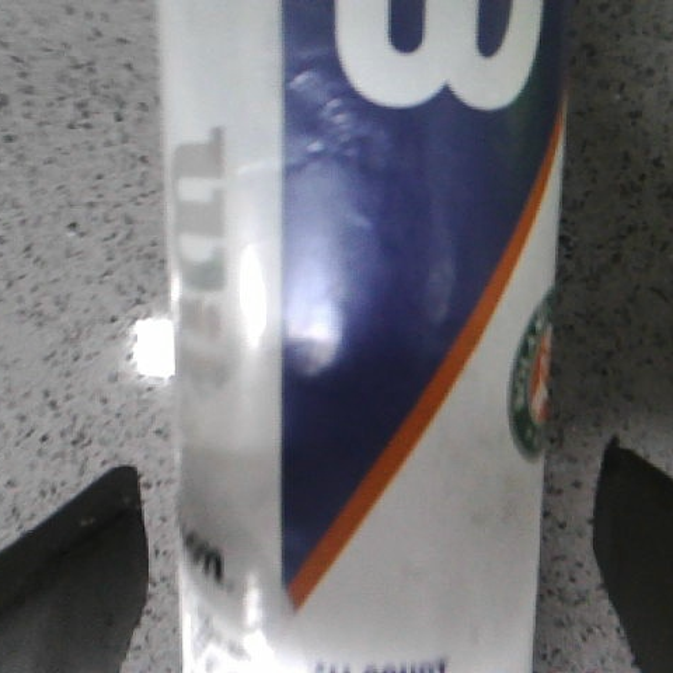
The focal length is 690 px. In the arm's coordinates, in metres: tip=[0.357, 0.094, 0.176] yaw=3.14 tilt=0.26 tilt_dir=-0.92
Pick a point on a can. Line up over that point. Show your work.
Can: at (363, 150)
Where the gripper would land: (375, 509)
Error right in the picture ≈ 0.004 m
Error up in the picture ≈ 0.057 m
Picture right, in the arm's axes = (cos(yaw), sin(yaw)) = (cos(3.14), sin(3.14)) = (-1.000, 0.002)
Picture up, in the arm's axes = (-sin(yaw), cos(yaw)) = (-0.002, -1.000)
Move = error right * picture right + error up * picture up = 0.004 * (-1.000, 0.002) + 0.057 * (-0.002, -1.000) = (-0.004, -0.057) m
New position = tip + move = (0.357, 0.094) + (-0.004, -0.057) = (0.353, 0.037) m
Length of the move = sqrt((-0.004)^2 + (-0.057)^2) = 0.057 m
Lined up to begin with (within 0.02 m)? 0.057 >= 0.02, so no
